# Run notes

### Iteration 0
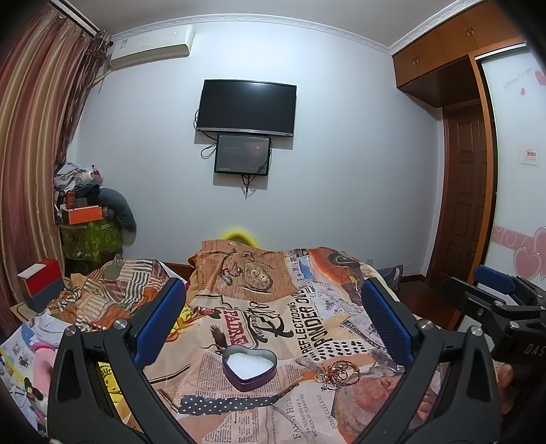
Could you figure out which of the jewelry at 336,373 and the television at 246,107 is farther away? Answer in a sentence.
As for the jewelry at 336,373 and the television at 246,107, the farther away is the television.
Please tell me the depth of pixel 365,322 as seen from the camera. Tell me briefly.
Pixel 365,322 sits 0.46 metres from the camera.
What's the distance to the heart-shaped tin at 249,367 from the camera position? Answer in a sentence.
The heart-shaped tin at 249,367 lies at roughly 0.31 metres from the camera.
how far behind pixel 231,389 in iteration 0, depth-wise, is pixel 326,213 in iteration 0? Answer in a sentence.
Pixel 326,213 in iteration 0 sits deeper in the scene than pixel 231,389 in iteration 0, by 1.44 metres.

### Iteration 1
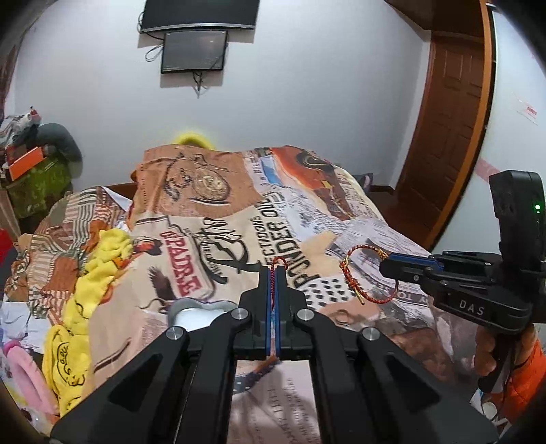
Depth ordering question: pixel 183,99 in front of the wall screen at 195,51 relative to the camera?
no
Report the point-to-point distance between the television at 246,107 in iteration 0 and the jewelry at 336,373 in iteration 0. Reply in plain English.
Straight-line distance, the television at 246,107 in iteration 0 to the jewelry at 336,373 in iteration 0: 1.61 metres.
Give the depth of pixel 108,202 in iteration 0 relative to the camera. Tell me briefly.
Pixel 108,202 in iteration 0 is at a depth of 1.20 metres.
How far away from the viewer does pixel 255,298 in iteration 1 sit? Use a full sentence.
The distance between the camera and pixel 255,298 in iteration 1 comes out to 0.10 metres.
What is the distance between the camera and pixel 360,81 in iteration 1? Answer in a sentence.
Relative to the camera, pixel 360,81 in iteration 1 sits at a depth of 1.35 metres.
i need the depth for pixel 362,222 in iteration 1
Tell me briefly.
Pixel 362,222 in iteration 1 sits 0.49 metres from the camera.
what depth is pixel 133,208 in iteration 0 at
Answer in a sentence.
Along the camera's viewing axis, pixel 133,208 in iteration 0 is 1.49 metres out.
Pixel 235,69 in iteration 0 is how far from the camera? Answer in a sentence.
Looking through the camera, pixel 235,69 in iteration 0 is about 1.39 metres away.
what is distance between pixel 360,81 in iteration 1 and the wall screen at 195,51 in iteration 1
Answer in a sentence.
The segment joining pixel 360,81 in iteration 1 and the wall screen at 195,51 in iteration 1 has a length of 1.29 metres.
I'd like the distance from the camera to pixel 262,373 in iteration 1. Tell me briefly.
The depth of pixel 262,373 in iteration 1 is 0.19 metres.
